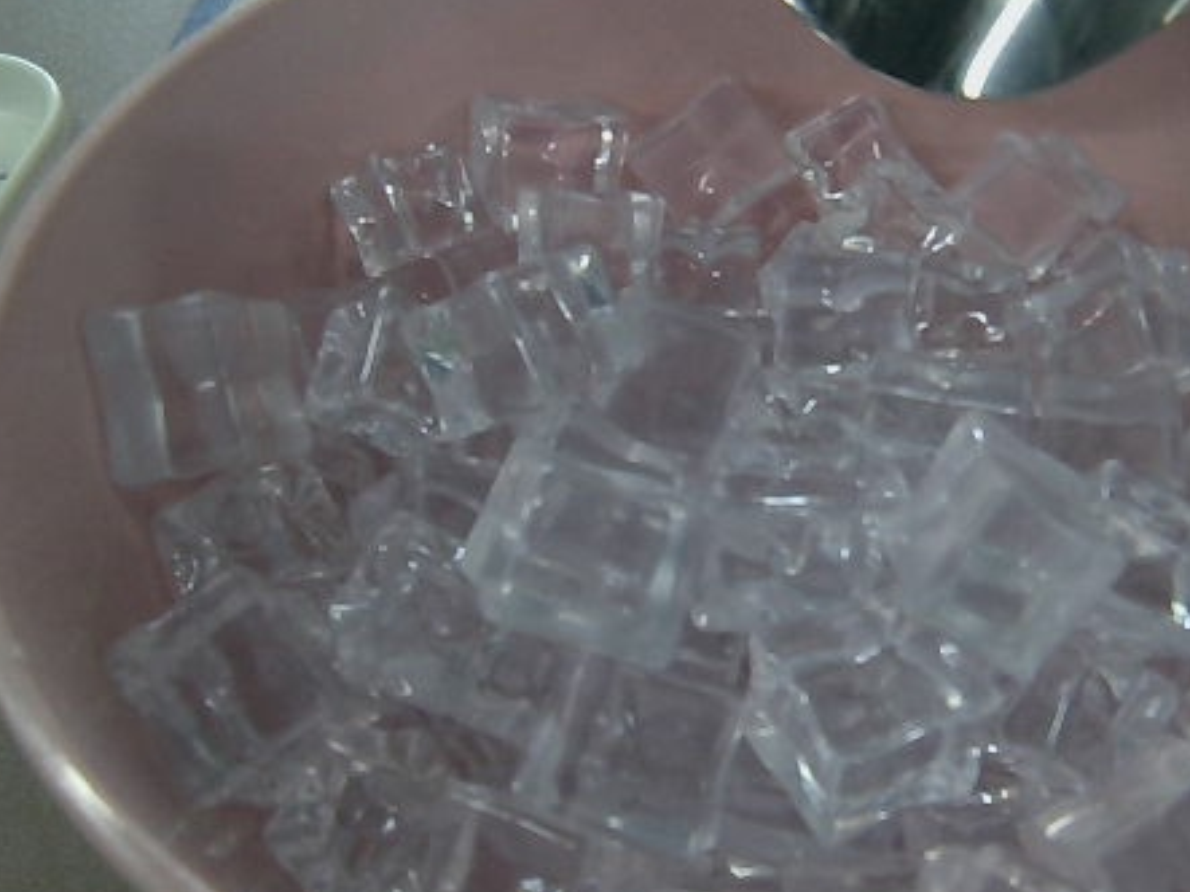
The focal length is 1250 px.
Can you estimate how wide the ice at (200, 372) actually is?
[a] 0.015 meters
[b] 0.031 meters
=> [b] 0.031 meters
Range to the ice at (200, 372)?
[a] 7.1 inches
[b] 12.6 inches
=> [a] 7.1 inches
